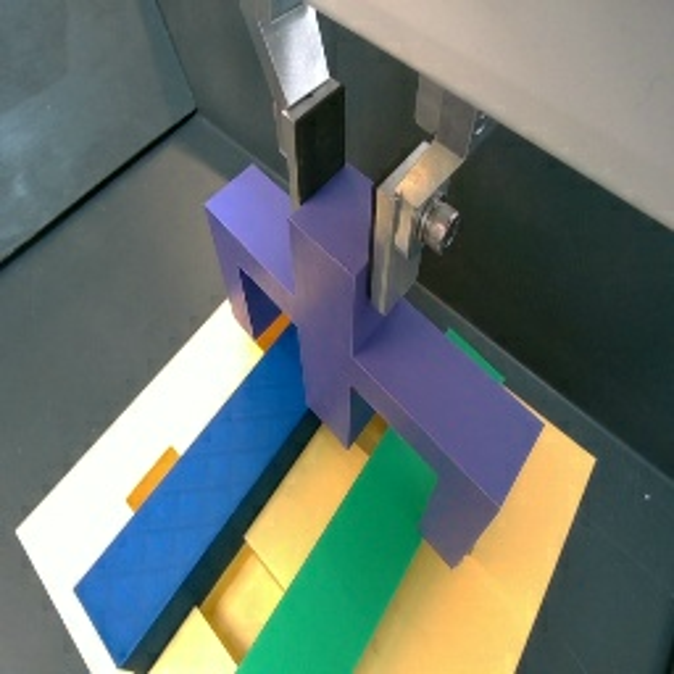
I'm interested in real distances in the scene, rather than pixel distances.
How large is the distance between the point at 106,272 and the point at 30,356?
8.0cm

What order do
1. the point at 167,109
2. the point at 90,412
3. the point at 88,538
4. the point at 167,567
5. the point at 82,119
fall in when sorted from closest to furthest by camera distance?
the point at 167,567 < the point at 88,538 < the point at 90,412 < the point at 82,119 < the point at 167,109

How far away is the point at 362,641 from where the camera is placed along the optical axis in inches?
6.65

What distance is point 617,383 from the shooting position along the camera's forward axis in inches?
10.70

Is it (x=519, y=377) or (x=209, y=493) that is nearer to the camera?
(x=209, y=493)

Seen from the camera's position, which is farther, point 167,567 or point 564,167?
point 564,167

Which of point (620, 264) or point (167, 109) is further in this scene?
point (167, 109)

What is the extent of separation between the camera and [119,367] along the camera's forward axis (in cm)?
32.8

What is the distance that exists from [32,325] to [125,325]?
8.2cm

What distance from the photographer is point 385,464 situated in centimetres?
20.1

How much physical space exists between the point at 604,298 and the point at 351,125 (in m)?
0.20

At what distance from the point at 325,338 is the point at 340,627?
9.1 cm

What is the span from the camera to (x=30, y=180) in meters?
0.39

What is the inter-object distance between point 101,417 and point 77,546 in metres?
0.11

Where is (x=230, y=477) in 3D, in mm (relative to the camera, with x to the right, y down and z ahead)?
(-49, 52, 203)

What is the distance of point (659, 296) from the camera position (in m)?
0.23

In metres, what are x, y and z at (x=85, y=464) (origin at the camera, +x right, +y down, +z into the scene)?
(-0.141, 0.056, 0.236)

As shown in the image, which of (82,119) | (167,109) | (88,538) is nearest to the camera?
(88,538)

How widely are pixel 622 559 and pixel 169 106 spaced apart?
0.51 m

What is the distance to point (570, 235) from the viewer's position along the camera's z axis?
24.7 centimetres

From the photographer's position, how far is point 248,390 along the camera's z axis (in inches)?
8.80

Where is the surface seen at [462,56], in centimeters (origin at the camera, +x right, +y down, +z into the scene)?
(2.3, -3.6, 7.0)

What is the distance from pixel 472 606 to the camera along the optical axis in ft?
0.65
